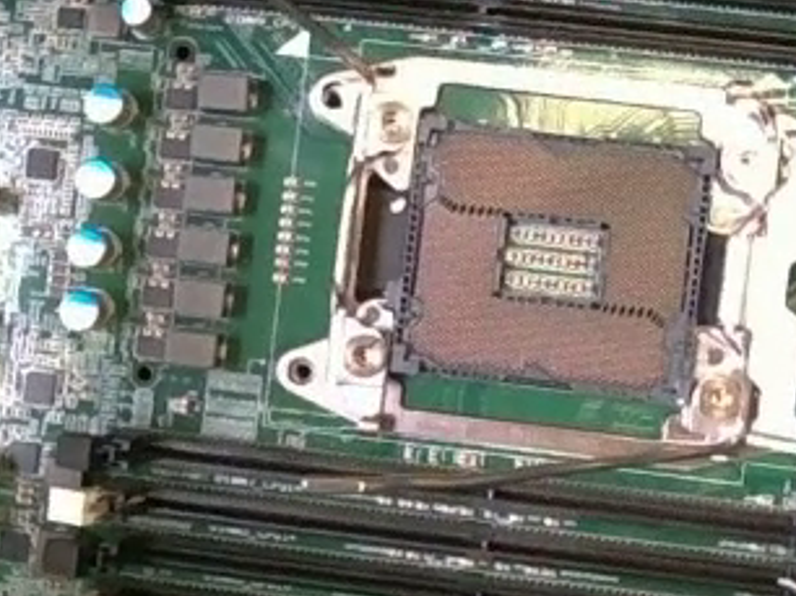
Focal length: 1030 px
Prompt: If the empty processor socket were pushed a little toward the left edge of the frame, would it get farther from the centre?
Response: no

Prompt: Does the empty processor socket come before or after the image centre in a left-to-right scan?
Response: after

